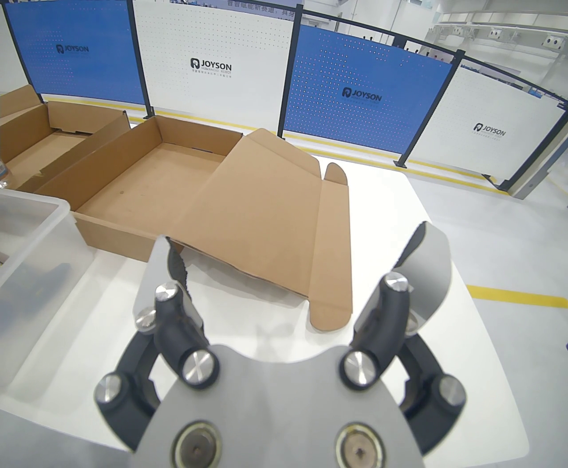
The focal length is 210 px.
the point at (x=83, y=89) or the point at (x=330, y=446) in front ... the point at (x=330, y=446)
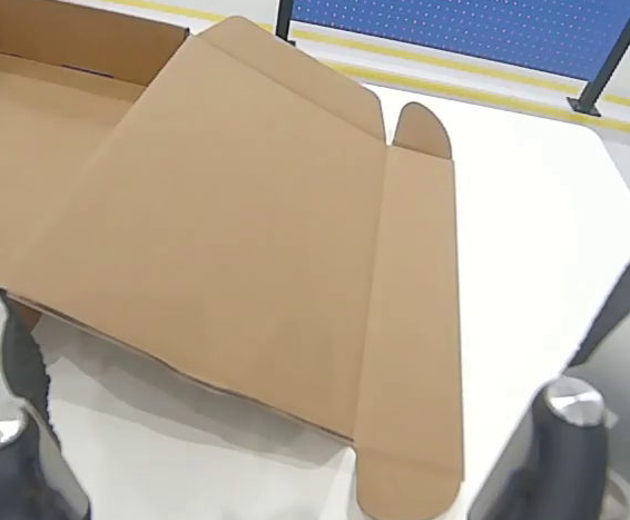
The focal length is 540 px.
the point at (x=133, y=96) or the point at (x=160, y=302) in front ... the point at (x=160, y=302)
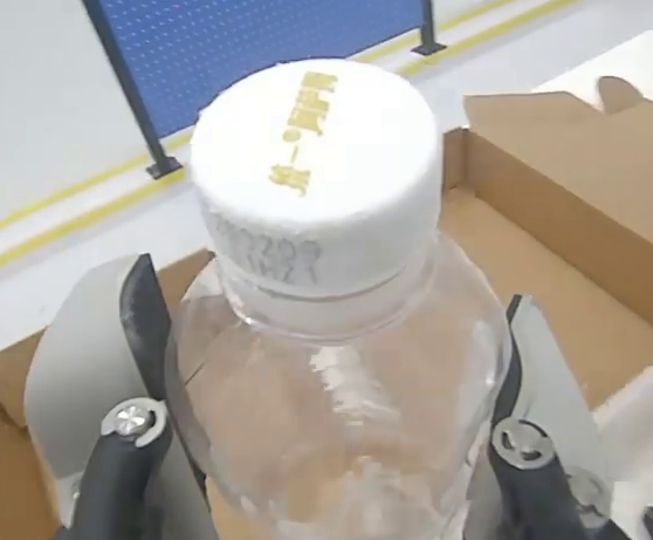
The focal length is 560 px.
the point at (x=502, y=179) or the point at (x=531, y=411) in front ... the point at (x=531, y=411)
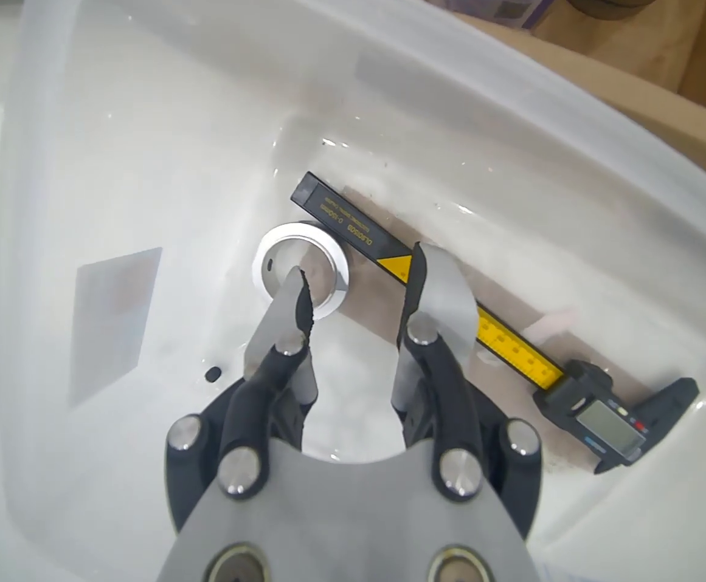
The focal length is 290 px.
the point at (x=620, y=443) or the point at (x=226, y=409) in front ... the point at (x=226, y=409)
